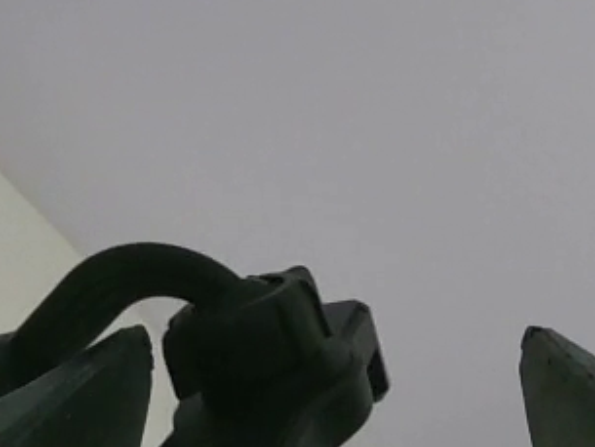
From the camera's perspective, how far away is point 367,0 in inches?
13.47

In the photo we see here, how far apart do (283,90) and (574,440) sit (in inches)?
11.28

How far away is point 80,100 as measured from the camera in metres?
0.380

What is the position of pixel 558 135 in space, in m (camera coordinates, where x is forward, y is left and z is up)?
(0.394, -0.136, 0.046)

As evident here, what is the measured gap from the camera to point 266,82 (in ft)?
1.224

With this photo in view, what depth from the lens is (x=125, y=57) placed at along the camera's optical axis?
1.193 ft

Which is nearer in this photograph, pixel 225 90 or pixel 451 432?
pixel 225 90

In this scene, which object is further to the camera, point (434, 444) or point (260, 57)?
point (434, 444)

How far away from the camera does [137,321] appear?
1.602 ft

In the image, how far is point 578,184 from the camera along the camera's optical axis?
16.49 inches

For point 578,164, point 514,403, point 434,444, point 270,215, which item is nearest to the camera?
point 578,164

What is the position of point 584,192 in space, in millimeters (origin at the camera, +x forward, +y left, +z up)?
(422, -161, 18)

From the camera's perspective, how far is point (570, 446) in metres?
0.112

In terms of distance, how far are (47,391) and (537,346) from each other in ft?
0.265

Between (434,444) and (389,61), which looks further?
(434,444)

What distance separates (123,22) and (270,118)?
0.083 metres

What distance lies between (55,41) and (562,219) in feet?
0.945

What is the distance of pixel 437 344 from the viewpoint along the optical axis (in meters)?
0.531

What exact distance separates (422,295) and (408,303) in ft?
0.039

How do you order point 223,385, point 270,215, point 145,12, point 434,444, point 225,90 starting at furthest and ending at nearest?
1. point 434,444
2. point 270,215
3. point 225,90
4. point 145,12
5. point 223,385

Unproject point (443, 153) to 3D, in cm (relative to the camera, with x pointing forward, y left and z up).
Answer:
(40.4, -7.8, 3.7)

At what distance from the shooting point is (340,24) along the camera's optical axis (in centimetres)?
35.0

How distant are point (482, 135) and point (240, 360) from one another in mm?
295
